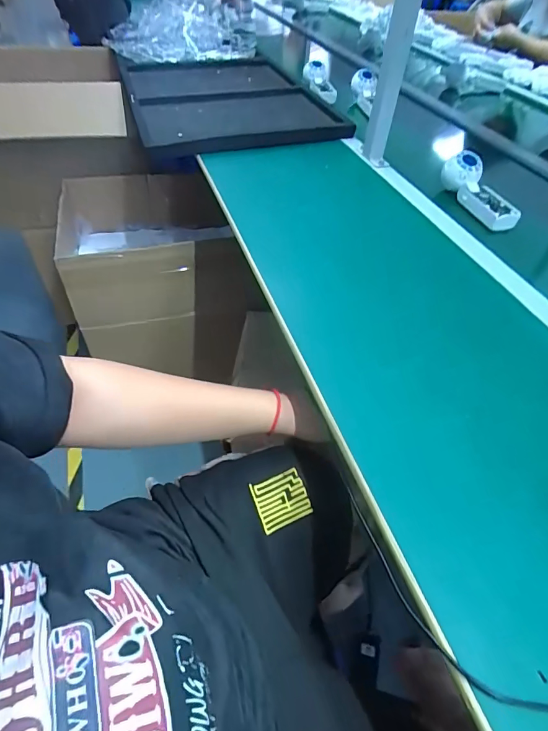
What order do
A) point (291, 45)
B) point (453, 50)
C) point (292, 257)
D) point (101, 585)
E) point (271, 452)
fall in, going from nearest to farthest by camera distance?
point (101, 585) < point (271, 452) < point (292, 257) < point (453, 50) < point (291, 45)

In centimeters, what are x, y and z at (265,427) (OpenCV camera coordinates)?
(-1.1, 7.3, 47.3)

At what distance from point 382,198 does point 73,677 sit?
3.092 feet

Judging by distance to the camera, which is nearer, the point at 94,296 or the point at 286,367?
the point at 94,296

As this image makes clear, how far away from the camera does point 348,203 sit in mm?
935

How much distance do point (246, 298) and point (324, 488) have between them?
0.615 metres

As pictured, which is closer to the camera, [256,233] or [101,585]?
[101,585]

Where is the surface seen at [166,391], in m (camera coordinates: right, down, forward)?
(-0.115, 0.028, 0.432)

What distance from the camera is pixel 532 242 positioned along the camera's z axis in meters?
1.131

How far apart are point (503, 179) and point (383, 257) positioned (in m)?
0.443

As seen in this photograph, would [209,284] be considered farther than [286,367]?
No

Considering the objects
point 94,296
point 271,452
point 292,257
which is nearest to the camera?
point 271,452

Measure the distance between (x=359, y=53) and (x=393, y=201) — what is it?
3.486 ft

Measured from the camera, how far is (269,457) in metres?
0.491

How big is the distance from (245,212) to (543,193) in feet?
2.580

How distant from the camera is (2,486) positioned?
223 millimetres

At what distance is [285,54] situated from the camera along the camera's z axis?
2251 millimetres

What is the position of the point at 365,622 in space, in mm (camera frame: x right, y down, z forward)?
(198, 554, 871)

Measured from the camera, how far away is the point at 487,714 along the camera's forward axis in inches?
10.00

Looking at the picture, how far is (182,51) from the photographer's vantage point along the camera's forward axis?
1186 millimetres

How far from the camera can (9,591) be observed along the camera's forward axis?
0.666 feet

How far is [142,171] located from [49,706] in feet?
3.770

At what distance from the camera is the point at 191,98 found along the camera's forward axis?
0.953 meters
